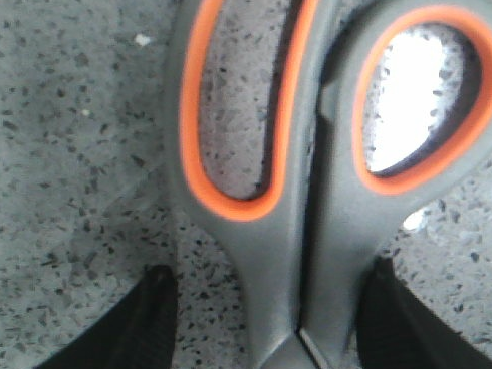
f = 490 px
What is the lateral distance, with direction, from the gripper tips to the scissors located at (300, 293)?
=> 0.8 centimetres to the right.
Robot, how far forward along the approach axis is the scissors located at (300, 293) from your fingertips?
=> 0.7 centimetres.
